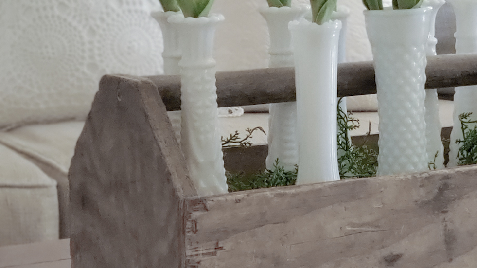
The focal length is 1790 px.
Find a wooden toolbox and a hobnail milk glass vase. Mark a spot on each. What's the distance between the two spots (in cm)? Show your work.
Wooden toolbox: at (358, 220), depth ≈ 171.3 cm
Hobnail milk glass vase: at (200, 102), depth ≈ 178.5 cm
Gap across the image ≈ 19.3 cm
Depth gap = 178.5 − 171.3 = 7.2 cm
Total distance = √(gap across the image² + depth gap²) = √(19.3² + 7.2²) = 20.6 cm
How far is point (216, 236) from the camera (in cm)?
166.7
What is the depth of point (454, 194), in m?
1.749
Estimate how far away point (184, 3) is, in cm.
180.0
